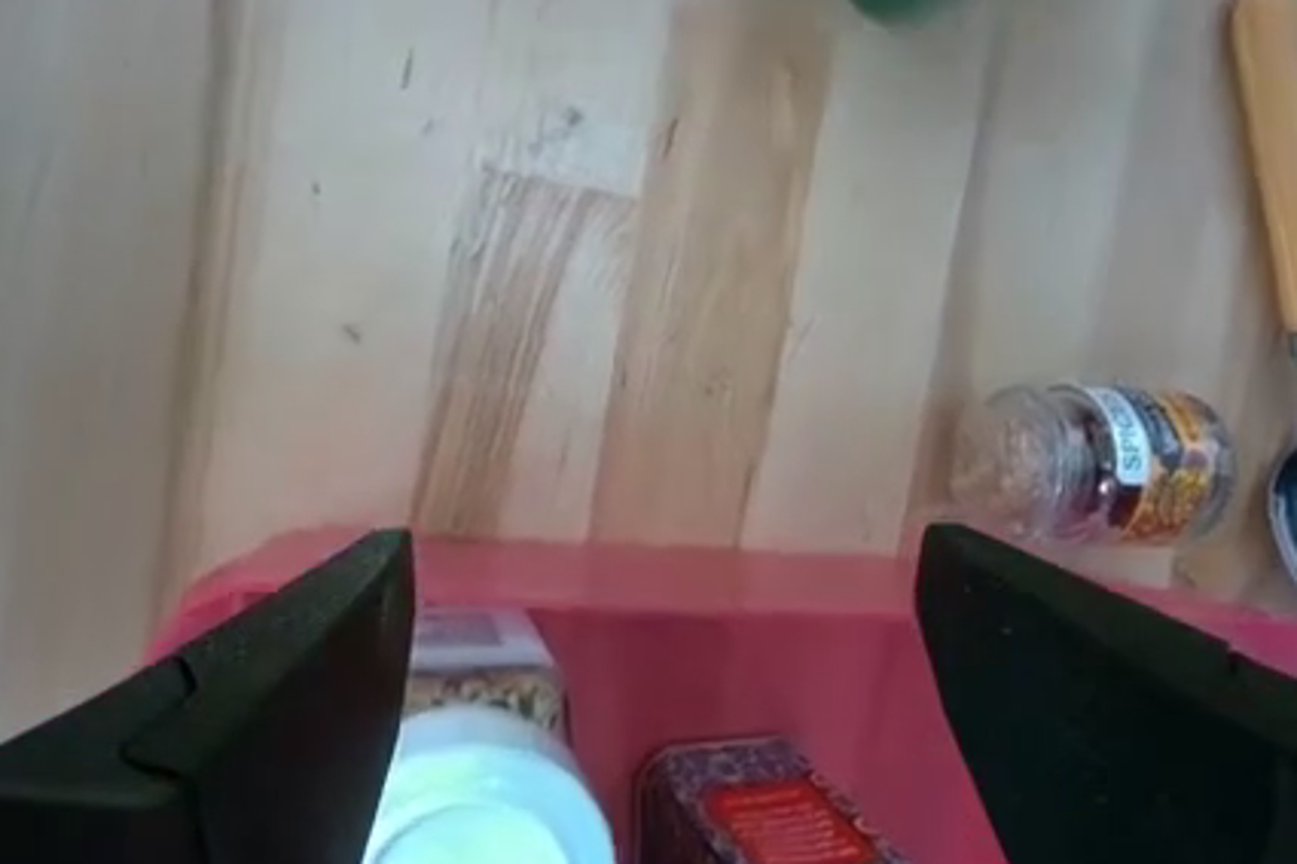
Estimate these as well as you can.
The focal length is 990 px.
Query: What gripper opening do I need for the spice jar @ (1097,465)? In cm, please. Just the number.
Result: 3.7
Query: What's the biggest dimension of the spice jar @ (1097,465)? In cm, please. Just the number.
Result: 6.5
